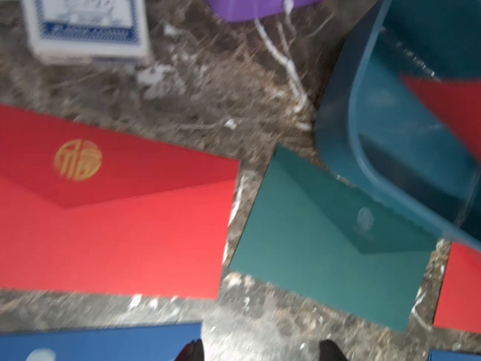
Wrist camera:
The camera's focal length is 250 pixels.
Q: Suppose two grippers wait at opposite side edges of the image. Which one, left or right, has the shorter reach to the white card pack?
A: left
Q: Picture a shutter sliding up over the image from the bottom. Which gets covered first: the white card pack or the red envelope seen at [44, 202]?
A: the red envelope
Q: In the camera image, does the red envelope fail to be on the gripper's left?
A: no
